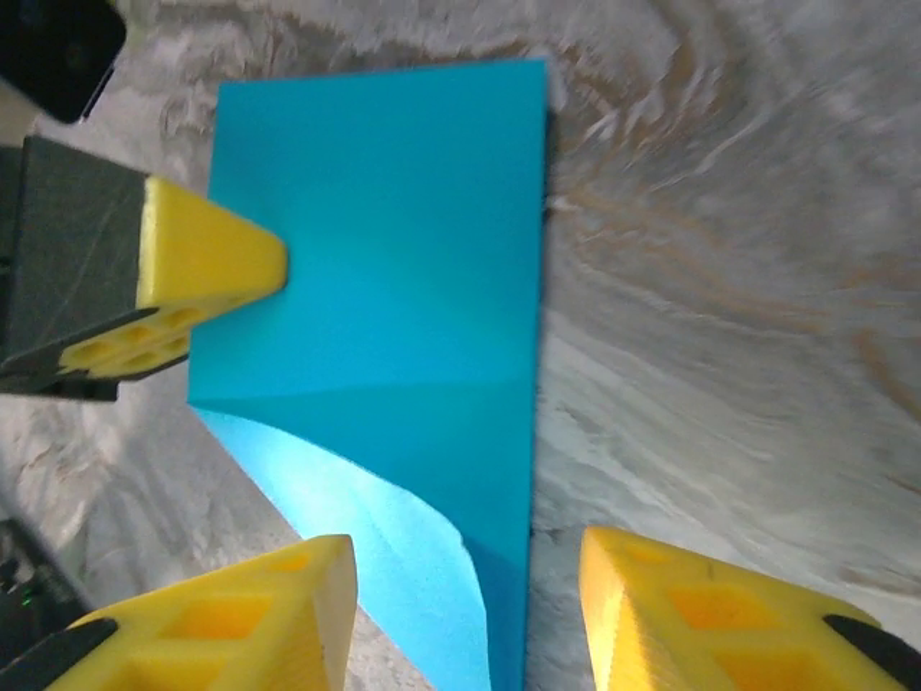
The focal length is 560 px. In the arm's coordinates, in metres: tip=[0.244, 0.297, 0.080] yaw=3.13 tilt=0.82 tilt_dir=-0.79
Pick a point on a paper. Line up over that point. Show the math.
Paper: pixel (397, 180)
Spot straight below the gripper: (618, 501)
Error right in the picture ~ -0.053 m
Error up in the picture ~ 0.090 m
Picture right, in the arm's axes = (cos(yaw), sin(yaw)) = (cos(3.13), sin(3.13)) = (-1.000, 0.012)
Picture up, in the arm's axes = (-sin(yaw), cos(yaw)) = (-0.012, -1.000)
Move = error right * picture right + error up * picture up = -0.053 * (-1.000, 0.012) + 0.090 * (-0.012, -1.000) = (0.052, -0.091) m
Goal = tip + move = (0.244, 0.297) + (0.052, -0.091) = (0.296, 0.206) m
Length of the move = sqrt(0.052**2 + (-0.091)**2) = 0.105 m
Lined up already (within 0.02 m)? 0.105 >= 0.02, so no
